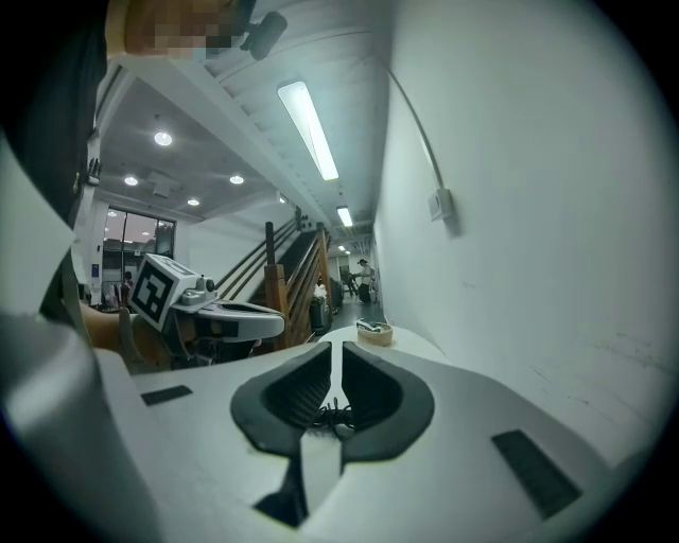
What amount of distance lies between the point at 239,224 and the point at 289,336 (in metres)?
2.43

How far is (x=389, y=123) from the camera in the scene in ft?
2.82

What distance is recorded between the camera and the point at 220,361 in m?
0.14

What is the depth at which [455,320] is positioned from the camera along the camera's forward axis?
0.47 metres

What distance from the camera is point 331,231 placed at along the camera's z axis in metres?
3.88

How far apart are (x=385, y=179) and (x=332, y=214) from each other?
2295 mm

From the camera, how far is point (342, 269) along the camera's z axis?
3997mm

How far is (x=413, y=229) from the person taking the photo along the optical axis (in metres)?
0.88

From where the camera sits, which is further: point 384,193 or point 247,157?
point 384,193

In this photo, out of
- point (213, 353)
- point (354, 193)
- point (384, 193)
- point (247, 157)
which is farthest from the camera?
point (354, 193)

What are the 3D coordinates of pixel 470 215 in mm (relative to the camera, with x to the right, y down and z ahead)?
(347, -137, 348)

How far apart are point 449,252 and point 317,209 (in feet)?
9.55

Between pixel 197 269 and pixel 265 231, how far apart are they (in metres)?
1.98

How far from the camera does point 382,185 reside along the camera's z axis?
1722 mm

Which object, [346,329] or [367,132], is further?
[367,132]

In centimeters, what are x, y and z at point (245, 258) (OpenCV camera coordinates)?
(-182.7, -16.6, 280.9)

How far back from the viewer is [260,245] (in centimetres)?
331.2
